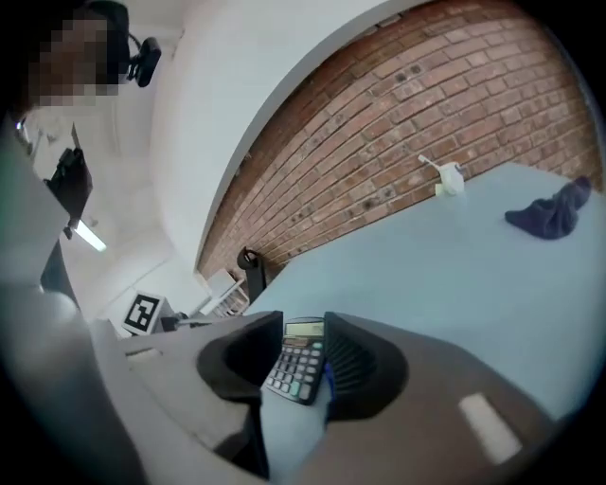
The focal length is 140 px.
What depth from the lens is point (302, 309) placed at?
0.395 metres

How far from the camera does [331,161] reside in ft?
1.847

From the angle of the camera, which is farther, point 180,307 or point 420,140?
point 180,307

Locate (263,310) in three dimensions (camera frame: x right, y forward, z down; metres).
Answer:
(-0.166, 0.537, 0.276)

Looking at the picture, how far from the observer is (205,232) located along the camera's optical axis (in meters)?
1.387

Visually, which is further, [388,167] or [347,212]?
[347,212]

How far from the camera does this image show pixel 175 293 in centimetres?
262.4

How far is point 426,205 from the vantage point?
0.417 metres

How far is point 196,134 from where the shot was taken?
0.663m

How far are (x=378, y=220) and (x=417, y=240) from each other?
0.286 m

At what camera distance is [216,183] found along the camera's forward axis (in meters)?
0.804

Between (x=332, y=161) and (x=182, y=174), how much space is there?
4.296ft

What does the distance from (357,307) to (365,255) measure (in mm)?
198

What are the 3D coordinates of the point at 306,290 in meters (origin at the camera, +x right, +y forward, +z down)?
(0.006, 0.479, 0.166)

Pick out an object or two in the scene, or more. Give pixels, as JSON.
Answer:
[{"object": "calculator", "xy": [298, 365]}]

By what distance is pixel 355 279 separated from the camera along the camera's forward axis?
362 mm

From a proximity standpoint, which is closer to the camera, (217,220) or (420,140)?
(420,140)

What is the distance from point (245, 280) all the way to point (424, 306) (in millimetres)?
1758
